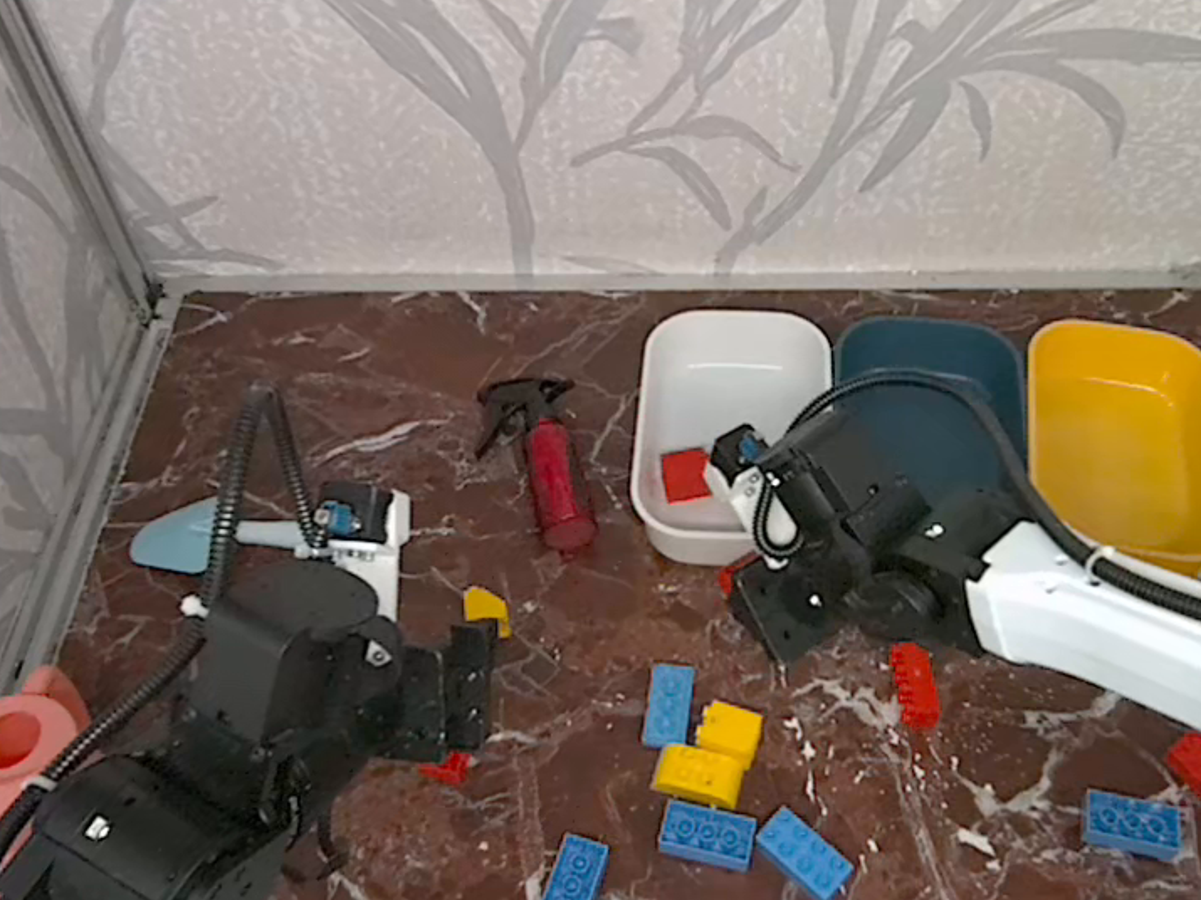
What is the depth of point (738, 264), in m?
1.266
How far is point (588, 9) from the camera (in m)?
1.041
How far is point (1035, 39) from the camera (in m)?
1.071
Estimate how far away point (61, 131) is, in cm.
108.1
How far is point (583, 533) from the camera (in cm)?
103.4
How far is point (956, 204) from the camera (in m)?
1.210
